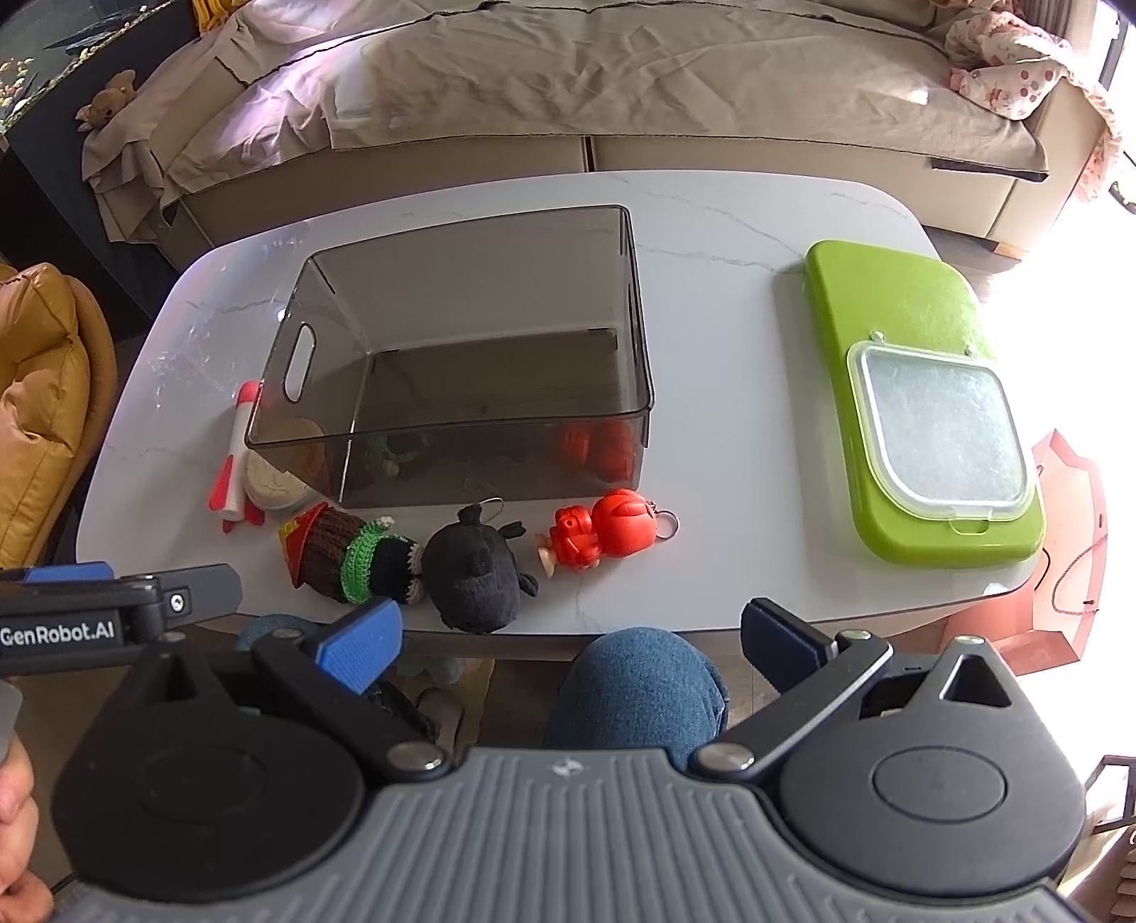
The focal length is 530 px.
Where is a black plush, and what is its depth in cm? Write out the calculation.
Location: (476, 576)
Edge pixels: (461, 510), (491, 632)
Span in pixels = sqrt((491 - 461)^2 + (632 - 510)^2) = 126 px
True span: about 9.2 cm
Distance from the camera = focal length * true span / span in pixels = 530 * 9.2 / 126 = 38.7 cm
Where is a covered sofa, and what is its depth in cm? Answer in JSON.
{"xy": [604, 79], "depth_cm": 78.2}
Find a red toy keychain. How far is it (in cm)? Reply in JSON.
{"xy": [604, 533], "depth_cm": 38.4}
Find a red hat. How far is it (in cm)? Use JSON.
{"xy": [304, 530], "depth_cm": 38.4}
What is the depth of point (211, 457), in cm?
50.6
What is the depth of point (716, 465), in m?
0.44
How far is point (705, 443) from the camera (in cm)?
45.0
